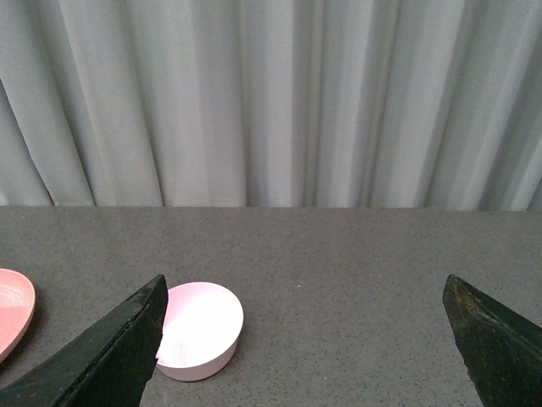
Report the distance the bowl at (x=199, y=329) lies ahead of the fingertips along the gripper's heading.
0.222 m.
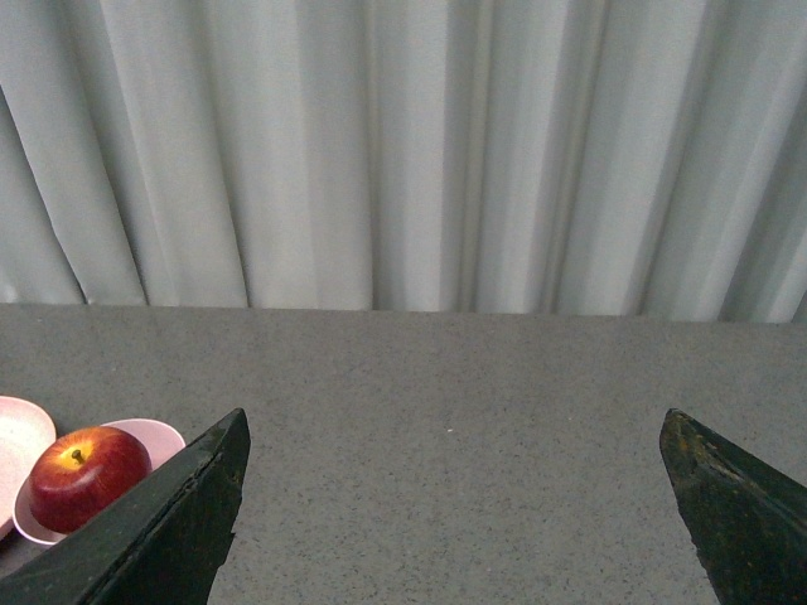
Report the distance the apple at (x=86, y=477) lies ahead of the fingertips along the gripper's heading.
0.166 m.
